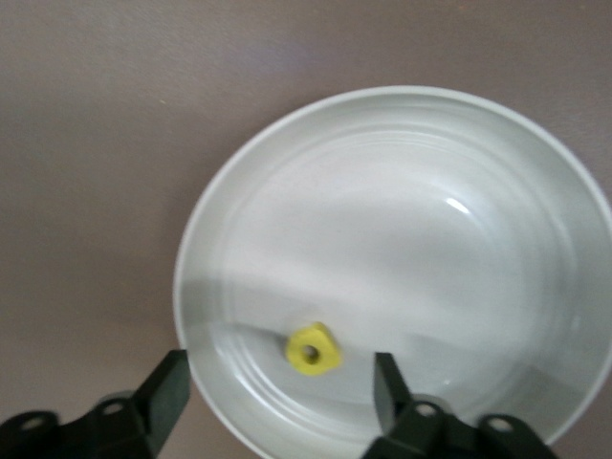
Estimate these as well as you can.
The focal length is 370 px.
Range to the spot at column 294, row 361? Answer in inches. Answer in JSON.
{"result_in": 7.5}
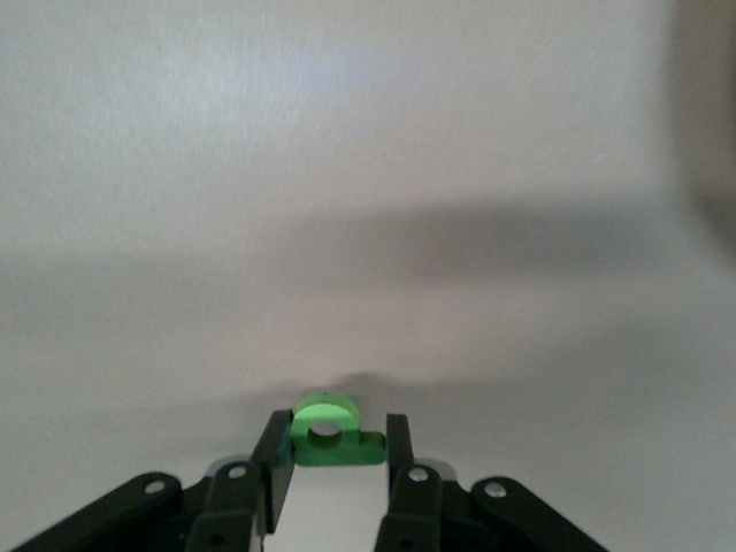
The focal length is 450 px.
Range to the spot at column 48, row 385? Answer in inches. Answer in JSON.
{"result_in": 7.3}
